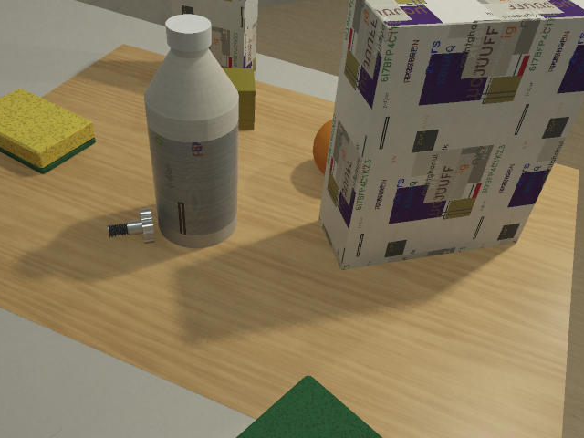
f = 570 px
**Find which of the sponge at (x=31, y=130) and the spot at (x=136, y=94) lies farther from the camera. Return JSON.**
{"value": "spot at (x=136, y=94)"}

**Where along the depth axis is the bolt at (x=135, y=227), counting from the camera? Measure in cm. Round it. Return JSON.**
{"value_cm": 46}

**How far apart are the sponge at (x=31, y=130) and the bolt at (x=135, y=227) in real space, point to point? Measure in cm. Round it. Return JSON.**
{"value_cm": 17}

**What's the distance to the box at (x=452, y=120) from the camera position? Measure in cm. Round it. Return JSON.**
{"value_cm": 39}

**Compute the depth of the spot at (x=371, y=233) in camera coordinates. Measure in cm. Round it. Return JSON.**
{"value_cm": 45}

**Could you tell me how far apart the bottle at (x=193, y=139) and the spot at (x=451, y=370) really are? Measure in cm. Round it. Return JSON.**
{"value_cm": 24}

**Is the bottle at (x=193, y=139) at less than 80 cm from the camera? Return JSON.**
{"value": true}

